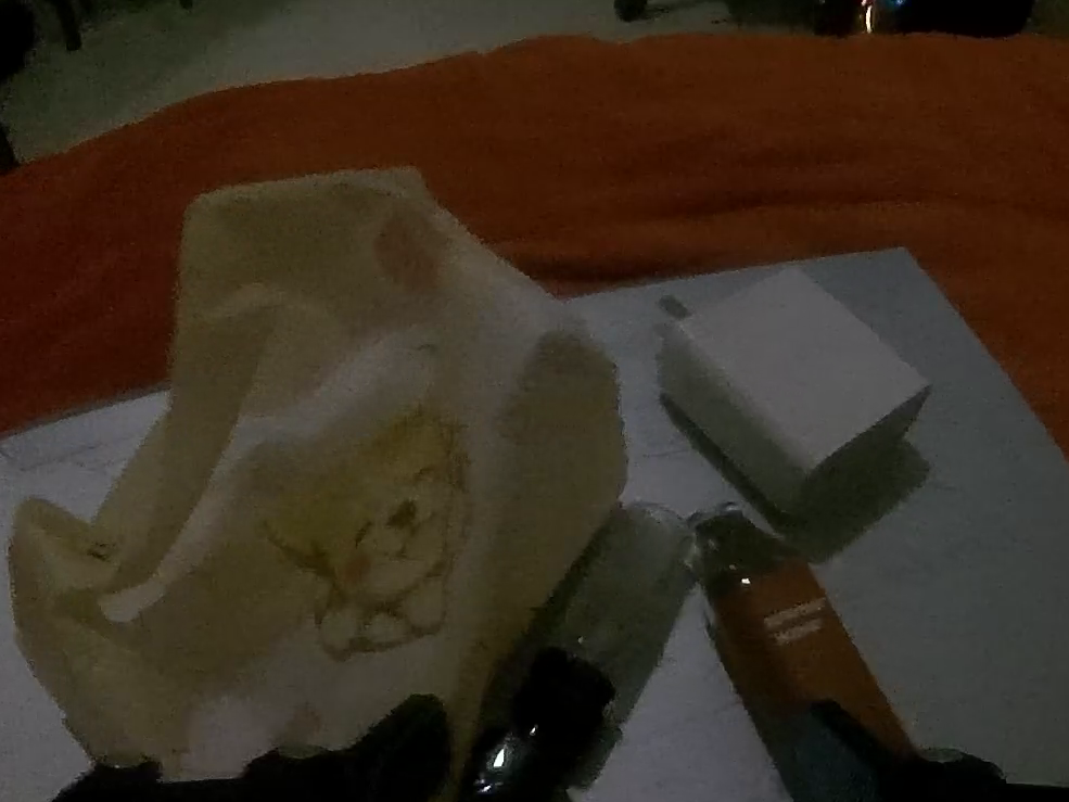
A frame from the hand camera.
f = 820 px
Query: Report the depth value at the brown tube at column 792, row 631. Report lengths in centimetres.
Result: about 17.7 centimetres
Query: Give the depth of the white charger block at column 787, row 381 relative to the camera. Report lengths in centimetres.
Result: about 21.5 centimetres
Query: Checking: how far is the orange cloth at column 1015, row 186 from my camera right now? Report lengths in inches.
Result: about 14.8 inches
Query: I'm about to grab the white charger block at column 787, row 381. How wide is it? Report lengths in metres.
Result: about 0.073 metres
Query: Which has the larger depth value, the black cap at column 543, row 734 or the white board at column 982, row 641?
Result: the white board
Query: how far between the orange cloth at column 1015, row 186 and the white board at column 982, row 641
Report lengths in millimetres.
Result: about 297 millimetres
